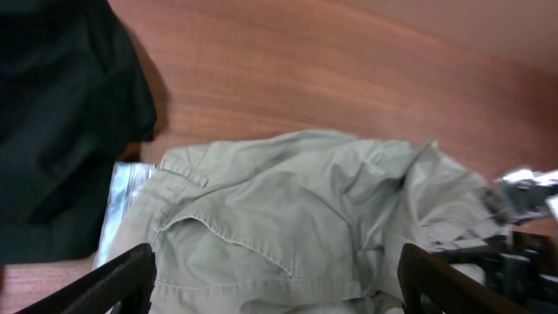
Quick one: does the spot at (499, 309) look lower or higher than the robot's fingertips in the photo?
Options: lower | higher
lower

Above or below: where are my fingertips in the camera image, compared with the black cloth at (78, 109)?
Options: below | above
below

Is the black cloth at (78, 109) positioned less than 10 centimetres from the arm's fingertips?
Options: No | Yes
No

